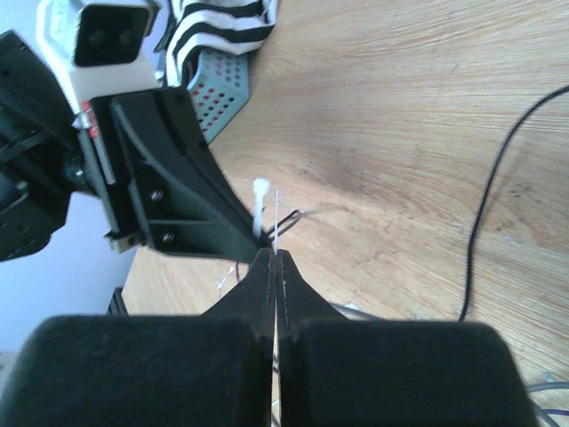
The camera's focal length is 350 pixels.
Is the camera closer to point (518, 235) than to point (60, 139)? True or false?
true

Is the camera closer to point (244, 38) than to point (38, 219)? True or false?
false

Is the camera closer to point (526, 383) than to point (82, 95)? True or false?
true

Straight-line distance, point (82, 95) to point (144, 307) (centimetres)? Use a full sentence.
As the crow flies, point (82, 95) to point (144, 307) is 49cm.

Tell me the distance between the camera and point (144, 307). (in centimetres) Use a full sentence.
The distance between the lens and point (144, 307) is 60cm.

If I drew a straight line from point (60, 139) to point (38, 219), how long would it be (centimetres)? Use a full sentence.
Measured in 3D, the distance from point (60, 139) to point (38, 219) is 7cm.

